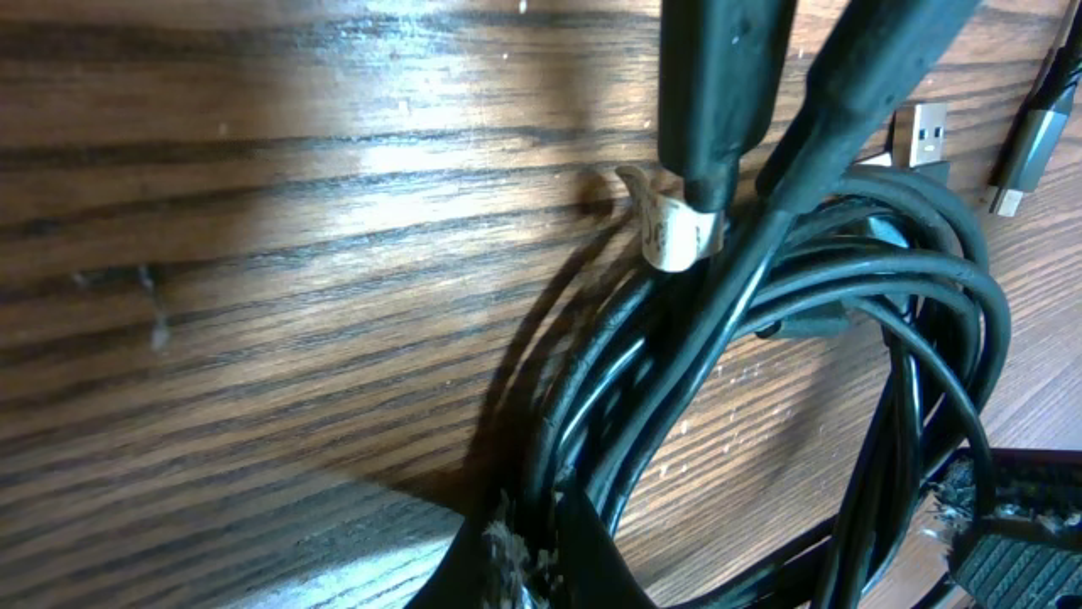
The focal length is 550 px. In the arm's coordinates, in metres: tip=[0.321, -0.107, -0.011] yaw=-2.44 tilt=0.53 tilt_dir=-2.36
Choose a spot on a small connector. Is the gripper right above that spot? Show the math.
Small connector: at (918, 117)
Going straight down, the gripper lands at: (524, 483)
Offset right in the image ≈ 0.099 m
Offset up in the image ≈ 0.060 m
Image right, in the arm's axes = (cos(yaw), sin(yaw)) = (cos(-2.44), sin(-2.44)) = (-0.764, -0.645)
Image up, in the arm's axes = (-sin(yaw), cos(yaw)) = (0.645, -0.764)
Move = offset right × image right + offset up × image up = 0.099 × (-0.764, -0.645) + 0.060 × (0.645, -0.764) = (-0.037, -0.110) m
New position = tip + move = (0.321, -0.107) + (-0.037, -0.110) = (0.284, -0.217) m
Length of the move = √((-0.037)² + (-0.110)²) = 0.116 m
Lined up (within 0.02 m)? 0.116 ≥ 0.02, so no
